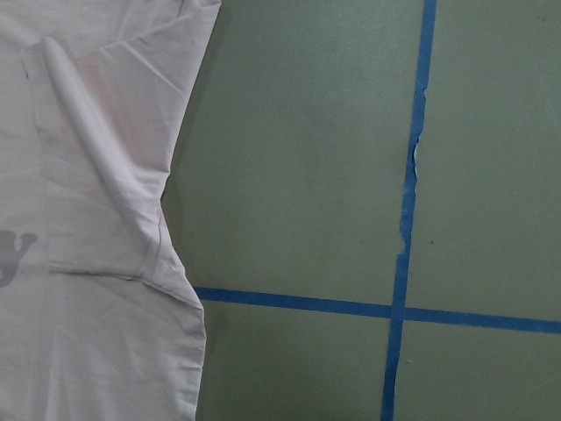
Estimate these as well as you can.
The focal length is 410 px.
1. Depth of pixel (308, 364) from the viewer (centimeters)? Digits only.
31.5
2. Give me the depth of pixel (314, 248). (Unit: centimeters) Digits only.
31.7
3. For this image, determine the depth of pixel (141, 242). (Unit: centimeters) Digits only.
30.3
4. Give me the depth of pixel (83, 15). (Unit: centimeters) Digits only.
31.5
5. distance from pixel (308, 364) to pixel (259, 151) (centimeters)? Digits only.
17.0
